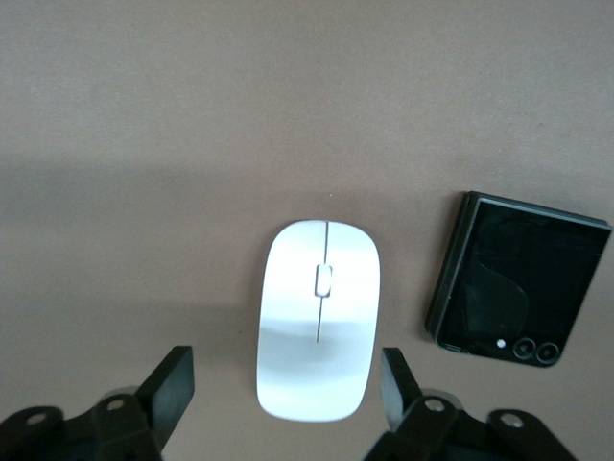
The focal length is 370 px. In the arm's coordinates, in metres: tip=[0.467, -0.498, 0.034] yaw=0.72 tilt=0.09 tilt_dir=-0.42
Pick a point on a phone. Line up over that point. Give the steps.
Phone: pixel (518, 289)
Going straight down, the gripper lands at: (287, 359)
Gap right in the picture ≈ 0.116 m
Gap up in the picture ≈ 0.029 m
Picture right, in the arm's axes = (cos(yaw), sin(yaw)) = (cos(0.72), sin(0.72)) = (0.752, 0.659)
Picture up, in the arm's axes = (-sin(yaw), cos(yaw)) = (-0.659, 0.752)
Move = gap right × picture right + gap up × picture up = 0.116 × (0.752, 0.659) + 0.029 × (-0.659, 0.752) = (0.068, 0.098) m
New position = tip + move = (0.467, -0.498) + (0.068, 0.098) = (0.535, -0.400) m
Distance to move = √(0.068² + 0.098²) = 0.119 m
Lined up to begin with (within 0.02 m)? 0.119 ≥ 0.02, so no
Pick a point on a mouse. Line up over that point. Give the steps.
Mouse: pixel (318, 322)
Going straight down, the gripper lands at: (287, 359)
Gap right in the picture ≈ 0.015 m
Gap up in the picture ≈ 0.019 m
Picture right, in the arm's axes = (cos(yaw), sin(yaw)) = (cos(0.72), sin(0.72)) = (0.752, 0.659)
Picture up, in the arm's axes = (-sin(yaw), cos(yaw)) = (-0.659, 0.752)
Move = gap right × picture right + gap up × picture up = 0.015 × (0.752, 0.659) + 0.019 × (-0.659, 0.752) = (-0.001, 0.024) m
New position = tip + move = (0.467, -0.498) + (-0.001, 0.024) = (0.466, -0.474) m
Distance to move = √((-0.001)² + 0.024²) = 0.024 m
Lined up to begin with (within 0.02 m)? 0.024 ≥ 0.02, so no
